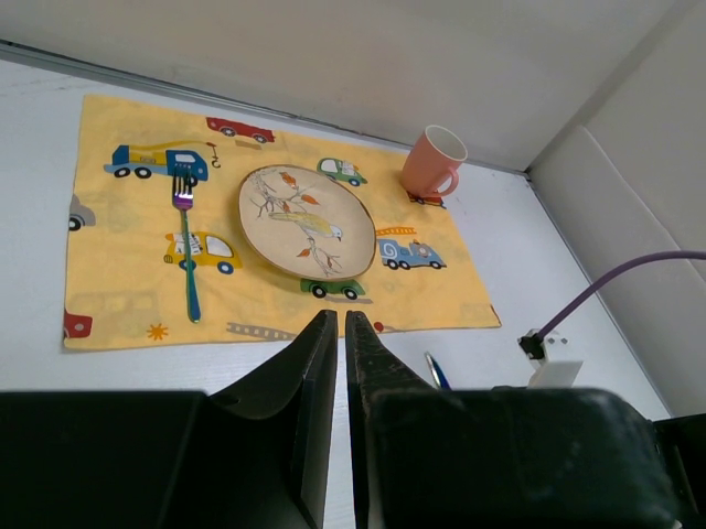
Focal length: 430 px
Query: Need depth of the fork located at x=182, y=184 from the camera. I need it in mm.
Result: That's 538 millimetres.
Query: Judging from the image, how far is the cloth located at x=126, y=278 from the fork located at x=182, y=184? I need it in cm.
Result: My estimate is 15.3 centimetres.
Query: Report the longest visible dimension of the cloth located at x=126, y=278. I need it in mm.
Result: Around 558 millimetres long.
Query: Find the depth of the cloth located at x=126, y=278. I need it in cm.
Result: Close to 44.0 centimetres.
